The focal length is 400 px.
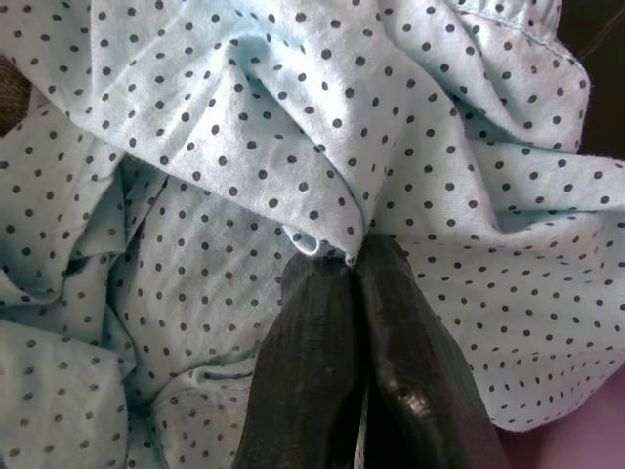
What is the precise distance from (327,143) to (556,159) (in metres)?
0.06

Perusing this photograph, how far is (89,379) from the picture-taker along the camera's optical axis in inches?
3.80

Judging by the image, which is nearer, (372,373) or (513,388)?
(372,373)

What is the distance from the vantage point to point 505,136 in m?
0.10

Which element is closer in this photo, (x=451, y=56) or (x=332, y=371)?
(x=332, y=371)

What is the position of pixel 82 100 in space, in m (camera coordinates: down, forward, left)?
(-0.032, 0.099, 0.057)

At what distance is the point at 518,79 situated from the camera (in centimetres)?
9.0

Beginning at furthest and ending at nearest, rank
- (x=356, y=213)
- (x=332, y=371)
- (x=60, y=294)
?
(x=60, y=294)
(x=356, y=213)
(x=332, y=371)

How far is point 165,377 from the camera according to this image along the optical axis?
11.0cm

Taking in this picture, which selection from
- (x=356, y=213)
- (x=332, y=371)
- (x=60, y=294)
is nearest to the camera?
(x=332, y=371)

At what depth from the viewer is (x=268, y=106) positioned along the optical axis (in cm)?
8.5

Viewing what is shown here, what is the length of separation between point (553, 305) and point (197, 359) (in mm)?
101

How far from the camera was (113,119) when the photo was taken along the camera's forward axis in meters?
0.10

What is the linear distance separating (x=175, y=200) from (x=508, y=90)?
3.35 inches

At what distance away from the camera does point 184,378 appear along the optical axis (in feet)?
0.35

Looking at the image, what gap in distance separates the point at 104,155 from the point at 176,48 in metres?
0.03

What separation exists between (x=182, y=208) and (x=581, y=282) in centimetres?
11.2

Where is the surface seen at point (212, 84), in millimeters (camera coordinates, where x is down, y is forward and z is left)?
(-32, 87, 22)

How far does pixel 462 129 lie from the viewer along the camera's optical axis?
0.316 ft

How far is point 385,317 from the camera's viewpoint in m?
0.07

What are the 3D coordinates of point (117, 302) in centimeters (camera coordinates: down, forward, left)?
(2.0, 10.9, 5.3)

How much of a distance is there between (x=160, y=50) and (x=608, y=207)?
0.11 meters

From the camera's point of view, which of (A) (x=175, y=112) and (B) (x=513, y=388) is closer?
(A) (x=175, y=112)
